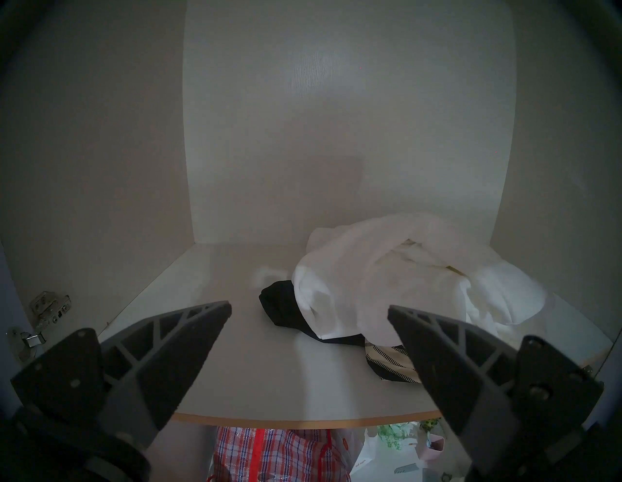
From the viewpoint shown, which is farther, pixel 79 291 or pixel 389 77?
pixel 389 77

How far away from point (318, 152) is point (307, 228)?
214 mm

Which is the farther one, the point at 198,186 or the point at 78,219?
the point at 198,186

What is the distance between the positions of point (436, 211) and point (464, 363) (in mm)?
738

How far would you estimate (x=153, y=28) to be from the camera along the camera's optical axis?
1.243 ft

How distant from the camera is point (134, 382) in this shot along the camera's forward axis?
5.3 cm

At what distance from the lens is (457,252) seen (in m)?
0.280

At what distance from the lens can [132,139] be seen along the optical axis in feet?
1.284

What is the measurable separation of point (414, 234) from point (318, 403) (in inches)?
9.29

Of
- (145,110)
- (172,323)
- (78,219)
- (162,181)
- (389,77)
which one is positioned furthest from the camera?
(389,77)

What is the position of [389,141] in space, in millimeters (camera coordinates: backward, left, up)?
(-626, -219, 270)

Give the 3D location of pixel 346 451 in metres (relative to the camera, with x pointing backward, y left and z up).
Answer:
(-0.687, -0.123, -0.709)

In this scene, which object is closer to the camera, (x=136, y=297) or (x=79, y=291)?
(x=79, y=291)

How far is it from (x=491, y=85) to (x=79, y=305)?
1.067 meters

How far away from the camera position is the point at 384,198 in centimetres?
68.1

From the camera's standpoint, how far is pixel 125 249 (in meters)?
0.396

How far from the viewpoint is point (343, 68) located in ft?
1.834

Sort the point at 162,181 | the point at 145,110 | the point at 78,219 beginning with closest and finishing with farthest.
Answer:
the point at 78,219
the point at 145,110
the point at 162,181

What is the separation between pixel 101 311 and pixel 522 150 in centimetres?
107.8

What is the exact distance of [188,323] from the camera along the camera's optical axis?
8.2 centimetres

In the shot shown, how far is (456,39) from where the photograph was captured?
1.735ft

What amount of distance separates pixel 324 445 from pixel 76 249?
0.850 m

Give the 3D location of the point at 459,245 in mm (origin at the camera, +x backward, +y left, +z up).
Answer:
(-284, -189, -8)
